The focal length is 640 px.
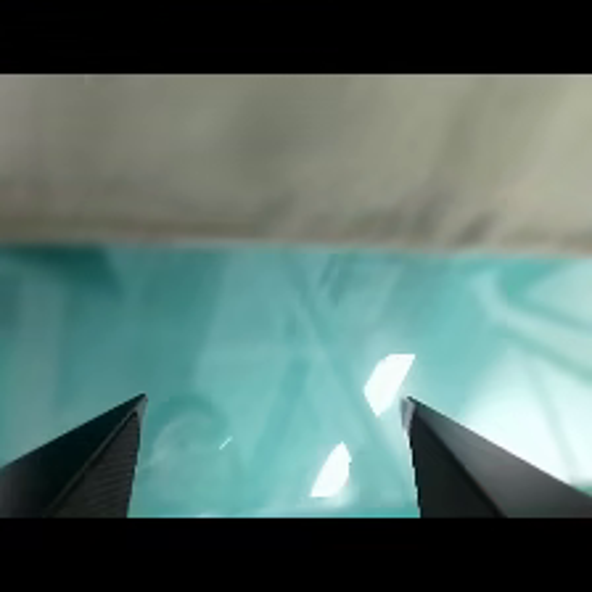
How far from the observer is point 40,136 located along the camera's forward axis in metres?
0.156

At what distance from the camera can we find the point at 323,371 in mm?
248

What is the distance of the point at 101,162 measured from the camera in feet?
0.541

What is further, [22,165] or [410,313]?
[410,313]

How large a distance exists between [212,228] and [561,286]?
0.152 metres

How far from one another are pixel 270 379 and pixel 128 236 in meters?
0.086

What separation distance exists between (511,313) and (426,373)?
0.140 ft

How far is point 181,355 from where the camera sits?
8.64 inches

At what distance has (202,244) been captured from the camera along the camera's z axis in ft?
0.629

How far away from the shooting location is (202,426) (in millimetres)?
248

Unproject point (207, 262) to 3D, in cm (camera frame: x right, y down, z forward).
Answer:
(-2.1, -1.3, 19.7)

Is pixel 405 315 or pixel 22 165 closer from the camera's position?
pixel 22 165

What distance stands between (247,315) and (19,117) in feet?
0.315

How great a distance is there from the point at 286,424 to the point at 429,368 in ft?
0.211

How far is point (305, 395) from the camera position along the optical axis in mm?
254

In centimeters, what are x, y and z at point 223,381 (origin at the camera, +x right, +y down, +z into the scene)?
(-1.9, 2.8, 23.5)

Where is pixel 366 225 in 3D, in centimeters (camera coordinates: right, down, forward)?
(2.9, -2.6, 20.6)

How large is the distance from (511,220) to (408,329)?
0.056 m

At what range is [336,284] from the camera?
220mm

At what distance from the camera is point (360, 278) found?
22.1 cm
